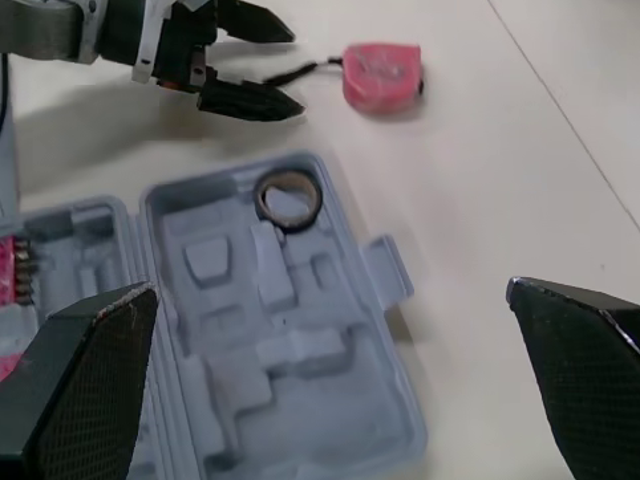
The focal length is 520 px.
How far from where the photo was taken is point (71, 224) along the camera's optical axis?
318mm

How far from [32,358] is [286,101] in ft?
1.06

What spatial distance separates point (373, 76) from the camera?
37.8 centimetres

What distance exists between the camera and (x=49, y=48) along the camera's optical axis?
0.32m

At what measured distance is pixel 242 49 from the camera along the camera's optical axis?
0.40 meters

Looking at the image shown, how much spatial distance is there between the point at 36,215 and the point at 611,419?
0.32 meters

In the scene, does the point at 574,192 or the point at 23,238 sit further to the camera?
the point at 574,192

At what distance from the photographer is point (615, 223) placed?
0.35 meters

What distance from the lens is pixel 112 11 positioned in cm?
31.6

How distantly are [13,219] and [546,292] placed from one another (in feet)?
1.02

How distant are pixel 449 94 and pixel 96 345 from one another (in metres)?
0.37

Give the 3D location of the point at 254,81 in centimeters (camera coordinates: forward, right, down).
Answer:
(39.0, -4.9, -11.8)

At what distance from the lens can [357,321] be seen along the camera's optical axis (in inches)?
11.73

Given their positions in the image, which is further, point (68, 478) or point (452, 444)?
point (452, 444)

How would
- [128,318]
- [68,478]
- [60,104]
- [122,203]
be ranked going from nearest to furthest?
[68,478], [128,318], [122,203], [60,104]

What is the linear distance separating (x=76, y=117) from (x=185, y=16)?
4.49 inches

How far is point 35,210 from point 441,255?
0.25 m

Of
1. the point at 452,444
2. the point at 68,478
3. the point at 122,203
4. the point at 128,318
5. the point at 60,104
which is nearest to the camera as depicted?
the point at 68,478

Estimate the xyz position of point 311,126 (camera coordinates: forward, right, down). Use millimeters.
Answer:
(373, -7, -81)

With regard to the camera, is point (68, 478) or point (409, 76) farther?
point (409, 76)

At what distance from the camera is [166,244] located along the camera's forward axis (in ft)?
1.04

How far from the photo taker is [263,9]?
0.39 m

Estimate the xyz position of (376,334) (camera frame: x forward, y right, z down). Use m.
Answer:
(0.291, 0.031, 0.052)
